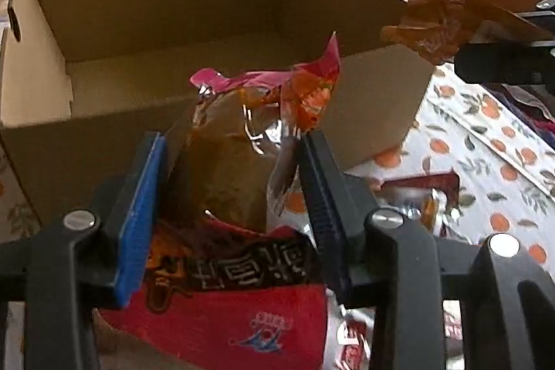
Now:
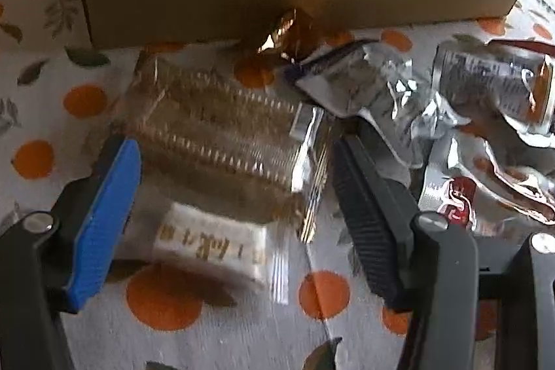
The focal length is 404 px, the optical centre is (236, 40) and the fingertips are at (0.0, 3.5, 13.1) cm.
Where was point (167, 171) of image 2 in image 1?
[133, 350]
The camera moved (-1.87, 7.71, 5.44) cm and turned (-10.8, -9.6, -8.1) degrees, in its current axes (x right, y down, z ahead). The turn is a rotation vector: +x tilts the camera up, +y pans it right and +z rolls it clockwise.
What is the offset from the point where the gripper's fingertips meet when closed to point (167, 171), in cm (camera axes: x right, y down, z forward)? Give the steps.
In image 1: (133, 350)
Lens distortion: too large to triangulate
Estimated depth: about 14.8 cm
Right of the camera: about -2.7 cm
Down from the camera: about 5.1 cm
Offset = (right, down, depth) - fingertips = (-2.7, 5.1, 14.8) - (0.0, 3.5, 13.1) = (-2.7, 1.6, 1.7) cm
Between the fingers? no
